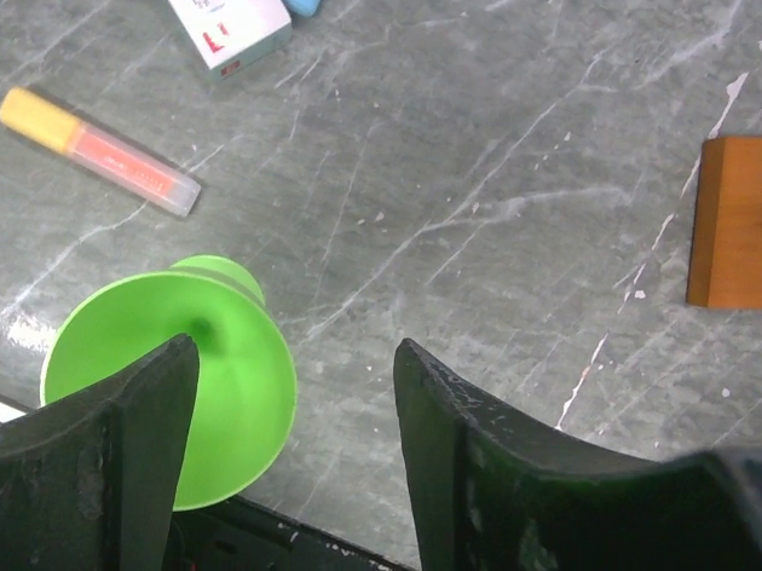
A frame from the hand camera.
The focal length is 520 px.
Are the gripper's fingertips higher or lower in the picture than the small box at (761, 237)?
lower
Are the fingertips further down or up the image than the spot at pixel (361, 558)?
up
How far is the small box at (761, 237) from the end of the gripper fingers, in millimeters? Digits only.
392
